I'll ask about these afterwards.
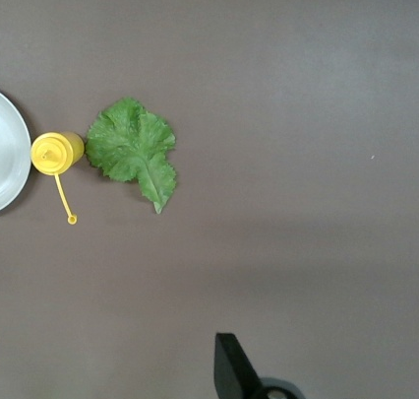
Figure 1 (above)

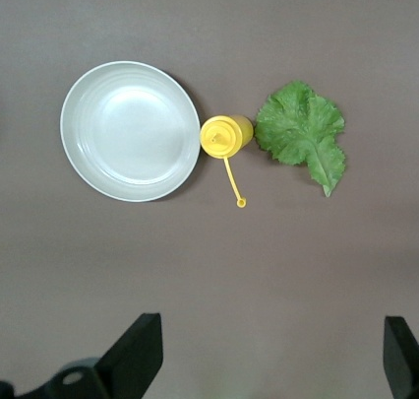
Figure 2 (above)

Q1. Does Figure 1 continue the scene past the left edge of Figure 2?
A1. no

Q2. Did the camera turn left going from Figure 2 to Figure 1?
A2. no

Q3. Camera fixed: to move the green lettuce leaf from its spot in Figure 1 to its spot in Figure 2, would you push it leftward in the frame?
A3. no

